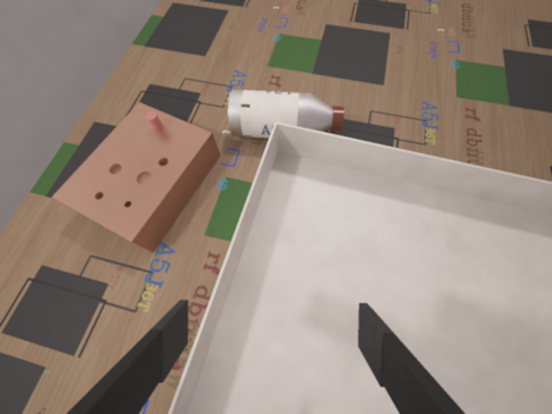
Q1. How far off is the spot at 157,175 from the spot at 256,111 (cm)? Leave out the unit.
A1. 13.4

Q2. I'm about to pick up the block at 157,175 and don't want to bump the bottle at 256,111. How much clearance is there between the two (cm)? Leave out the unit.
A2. 2.4

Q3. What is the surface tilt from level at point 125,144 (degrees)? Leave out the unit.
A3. 0

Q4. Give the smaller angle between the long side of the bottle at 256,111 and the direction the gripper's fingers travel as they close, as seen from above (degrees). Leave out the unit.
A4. 4

